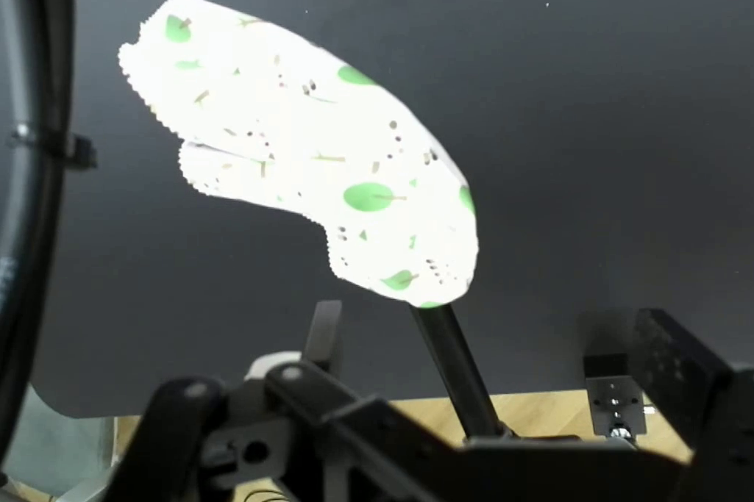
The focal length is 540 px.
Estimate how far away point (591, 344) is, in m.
0.494
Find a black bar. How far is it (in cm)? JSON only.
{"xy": [455, 363], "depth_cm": 26.9}
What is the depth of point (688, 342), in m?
0.135
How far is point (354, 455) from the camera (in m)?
0.088
